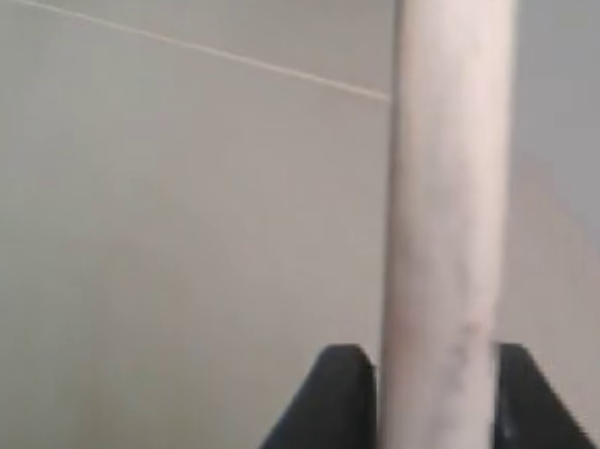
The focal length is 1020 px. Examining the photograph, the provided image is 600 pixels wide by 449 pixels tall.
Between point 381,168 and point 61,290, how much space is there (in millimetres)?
245

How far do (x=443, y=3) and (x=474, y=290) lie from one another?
2.5 centimetres

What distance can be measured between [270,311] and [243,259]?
0.039 m

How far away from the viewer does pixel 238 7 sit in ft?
2.628

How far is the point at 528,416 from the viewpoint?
0.321 feet

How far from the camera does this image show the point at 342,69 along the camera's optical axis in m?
0.740

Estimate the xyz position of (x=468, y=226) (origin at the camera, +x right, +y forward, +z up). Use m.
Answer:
(0.014, 0.087, 0.000)

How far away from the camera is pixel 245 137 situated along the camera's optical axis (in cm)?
57.4

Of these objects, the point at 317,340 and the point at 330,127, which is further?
the point at 330,127

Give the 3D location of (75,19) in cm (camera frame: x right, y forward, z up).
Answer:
(-14.2, 66.4, 13.1)

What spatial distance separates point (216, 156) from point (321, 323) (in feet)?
0.493

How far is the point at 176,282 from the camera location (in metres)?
0.420

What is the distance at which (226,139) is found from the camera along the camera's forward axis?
1.849 ft

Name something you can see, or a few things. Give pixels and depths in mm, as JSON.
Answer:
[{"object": "pale handle", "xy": [454, 54], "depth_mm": 85}]

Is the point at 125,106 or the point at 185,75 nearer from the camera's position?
the point at 125,106

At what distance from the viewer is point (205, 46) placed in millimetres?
690

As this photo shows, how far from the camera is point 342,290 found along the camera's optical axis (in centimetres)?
45.2
